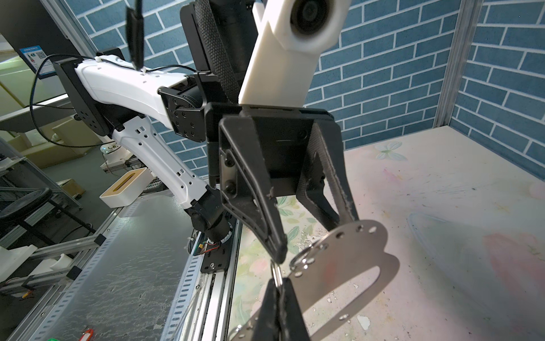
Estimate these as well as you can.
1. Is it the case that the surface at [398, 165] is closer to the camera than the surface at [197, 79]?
No.
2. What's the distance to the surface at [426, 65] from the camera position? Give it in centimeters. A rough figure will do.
59 cm.
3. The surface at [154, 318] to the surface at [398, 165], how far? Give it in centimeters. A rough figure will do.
72 cm.
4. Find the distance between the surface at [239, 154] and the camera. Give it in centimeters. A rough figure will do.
11 cm.
